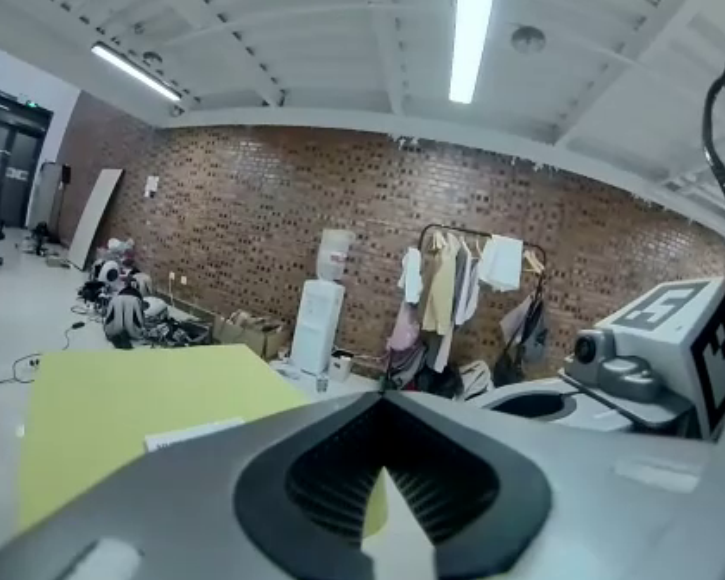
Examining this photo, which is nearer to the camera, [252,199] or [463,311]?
[463,311]

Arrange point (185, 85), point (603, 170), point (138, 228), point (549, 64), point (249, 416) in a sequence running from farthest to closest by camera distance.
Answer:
point (138, 228), point (185, 85), point (603, 170), point (549, 64), point (249, 416)

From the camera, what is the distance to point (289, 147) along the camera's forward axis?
2.615 m

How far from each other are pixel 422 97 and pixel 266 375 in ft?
9.309

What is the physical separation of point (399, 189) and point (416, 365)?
162.9 centimetres

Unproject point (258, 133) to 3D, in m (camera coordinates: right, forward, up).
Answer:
(-1.276, 2.696, 1.854)

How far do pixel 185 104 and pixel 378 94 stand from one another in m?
2.906

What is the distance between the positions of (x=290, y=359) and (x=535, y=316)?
6.940ft

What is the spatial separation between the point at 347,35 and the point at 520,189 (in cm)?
209.6

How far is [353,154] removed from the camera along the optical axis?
2.471m

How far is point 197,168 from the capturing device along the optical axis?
2.902m

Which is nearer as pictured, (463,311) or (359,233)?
(463,311)

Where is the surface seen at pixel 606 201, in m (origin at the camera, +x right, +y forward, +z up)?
(2.483, 1.937, 0.858)

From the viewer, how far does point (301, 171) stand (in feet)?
8.515

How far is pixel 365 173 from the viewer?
245.6cm

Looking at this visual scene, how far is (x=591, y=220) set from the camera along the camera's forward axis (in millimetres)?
1998

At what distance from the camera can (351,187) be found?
2.493 meters

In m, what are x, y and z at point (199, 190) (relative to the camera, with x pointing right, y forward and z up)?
(-2.106, 2.898, 1.236)

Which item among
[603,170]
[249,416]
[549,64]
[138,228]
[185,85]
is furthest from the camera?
[138,228]

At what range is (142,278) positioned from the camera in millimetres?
2659

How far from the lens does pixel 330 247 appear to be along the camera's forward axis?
7.579 feet

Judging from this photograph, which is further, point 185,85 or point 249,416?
point 185,85

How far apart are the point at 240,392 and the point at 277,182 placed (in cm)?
259.9
